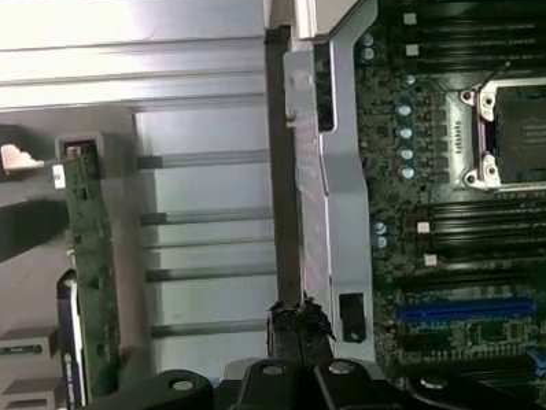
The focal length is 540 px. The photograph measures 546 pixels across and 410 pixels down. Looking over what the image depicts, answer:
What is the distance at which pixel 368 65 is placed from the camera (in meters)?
0.351

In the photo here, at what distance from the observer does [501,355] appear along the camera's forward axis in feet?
1.235

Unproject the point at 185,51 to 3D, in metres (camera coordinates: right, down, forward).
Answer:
(-0.060, -0.106, 0.365)

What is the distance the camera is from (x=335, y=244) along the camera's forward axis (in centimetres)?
21.3

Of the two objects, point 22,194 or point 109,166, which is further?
point 22,194

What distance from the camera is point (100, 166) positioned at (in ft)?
1.080

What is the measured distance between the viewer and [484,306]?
14.57 inches

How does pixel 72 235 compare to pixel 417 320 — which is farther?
pixel 417 320

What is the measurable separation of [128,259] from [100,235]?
0.160ft

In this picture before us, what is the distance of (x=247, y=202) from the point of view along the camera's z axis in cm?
37.8

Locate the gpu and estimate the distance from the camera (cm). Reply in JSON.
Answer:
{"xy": [91, 268], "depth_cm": 31.2}

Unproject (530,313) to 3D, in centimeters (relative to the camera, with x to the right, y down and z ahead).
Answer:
(17.5, 7.3, 37.2)

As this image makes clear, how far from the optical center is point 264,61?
1.204 ft

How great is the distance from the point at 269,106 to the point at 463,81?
130mm

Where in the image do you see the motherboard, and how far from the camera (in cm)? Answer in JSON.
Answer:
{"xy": [520, 226], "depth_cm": 36.6}

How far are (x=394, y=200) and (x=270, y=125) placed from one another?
9.7cm

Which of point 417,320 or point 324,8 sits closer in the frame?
point 324,8

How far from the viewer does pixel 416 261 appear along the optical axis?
36.7cm

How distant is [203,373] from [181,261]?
8.2cm
